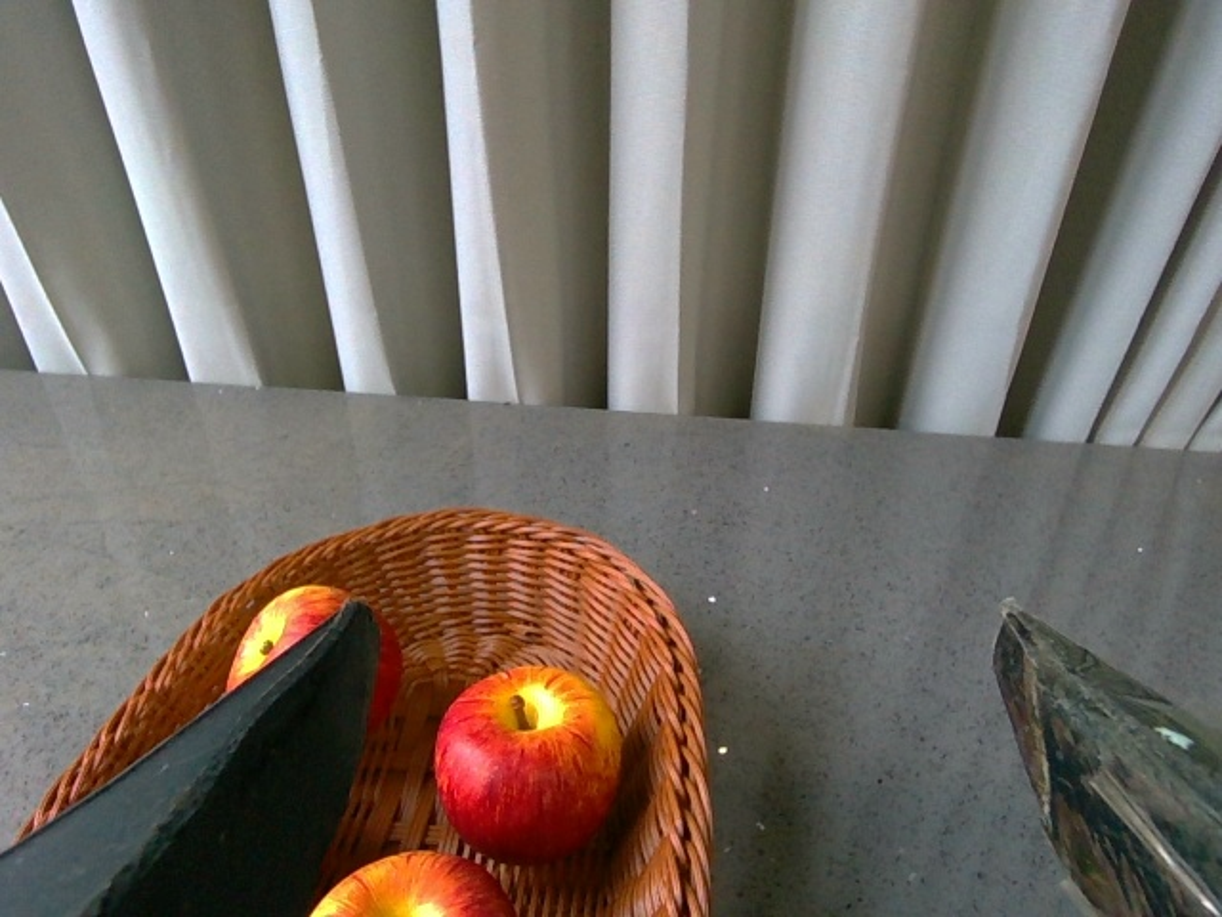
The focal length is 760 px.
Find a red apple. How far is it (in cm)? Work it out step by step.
Pixel: (527, 740)
Endpoints: (527, 667), (527, 862)
Size in the image = 862 - 667 = 195 px
Physical size ≈ 7.2 cm
Depth = focal length * physical size / size in the image = 760 * 7.2 / 195 = 28.1 cm
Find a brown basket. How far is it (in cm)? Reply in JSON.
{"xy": [485, 591], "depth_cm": 43.1}
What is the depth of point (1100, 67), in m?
0.498
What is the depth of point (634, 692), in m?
0.351
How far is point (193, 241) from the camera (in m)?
0.639
